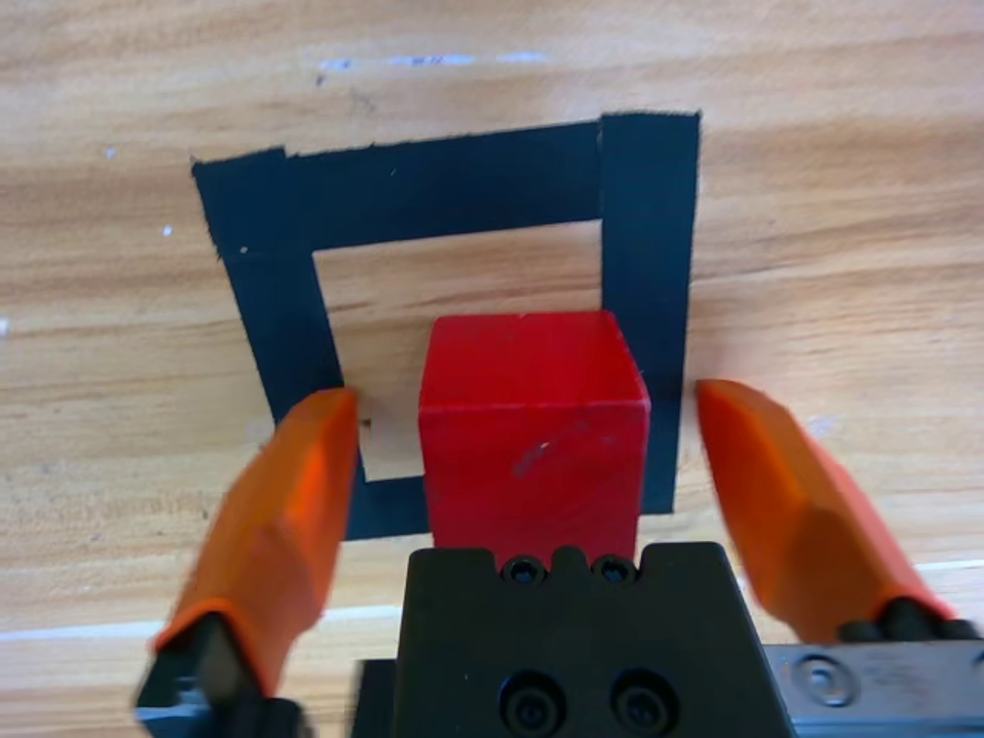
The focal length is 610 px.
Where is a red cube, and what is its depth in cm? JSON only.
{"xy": [531, 435], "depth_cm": 10.5}
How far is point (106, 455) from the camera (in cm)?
15.5
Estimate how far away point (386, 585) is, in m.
0.177
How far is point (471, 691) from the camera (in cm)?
6.1
